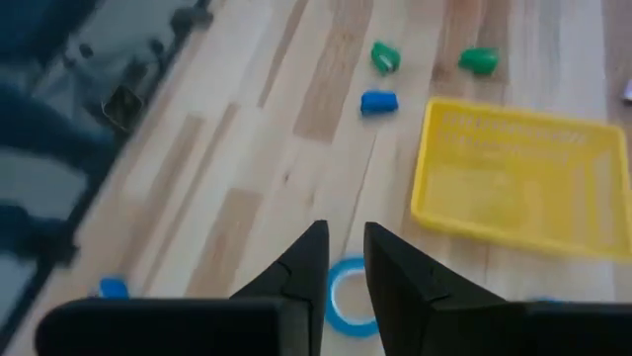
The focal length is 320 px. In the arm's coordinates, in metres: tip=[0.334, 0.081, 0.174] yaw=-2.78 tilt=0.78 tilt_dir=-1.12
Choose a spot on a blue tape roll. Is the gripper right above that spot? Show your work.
Blue tape roll: at (350, 266)
Spot straight below the gripper: (348, 288)
Gap right in the picture ≈ 0.002 m
Gap up in the picture ≈ 0.017 m
Picture right, in the arm's axes = (cos(yaw), sin(yaw)) = (cos(-2.78), sin(-2.78)) = (-0.935, -0.354)
Picture up, in the arm's axes = (-sin(yaw), cos(yaw)) = (0.354, -0.935)
Move = gap right × picture right + gap up × picture up = 0.002 × (-0.935, -0.354) + 0.017 × (0.354, -0.935) = (0.004, -0.017) m
Goal = tip + move = (0.334, 0.081) + (0.004, -0.017) = (0.338, 0.064) m
Distance to move = √(0.004² + (-0.017)²) = 0.017 m
Lined up (within 0.02 m)? 0.017 < 0.02, so yes
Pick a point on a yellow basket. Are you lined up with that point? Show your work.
Yellow basket: at (523, 179)
Spot straight below the gripper: (348, 288)
Gap right in the picture ≈ 0.170 m
Gap up in the picture ≈ 0.096 m
Picture right, in the arm's axes = (cos(yaw), sin(yaw)) = (cos(-2.78), sin(-2.78)) = (-0.935, -0.354)
Picture up, in the arm's axes = (-sin(yaw), cos(yaw)) = (0.354, -0.935)
Move = gap right × picture right + gap up × picture up = 0.170 × (-0.935, -0.354) + 0.096 × (0.354, -0.935) = (-0.125, -0.150) m
Goal = tip + move = (0.334, 0.081) + (-0.125, -0.150) = (0.209, -0.069) m
Distance to move = √((-0.125)² + (-0.150)²) = 0.195 m
Lined up (within 0.02 m)? 0.195 ≥ 0.02, so no
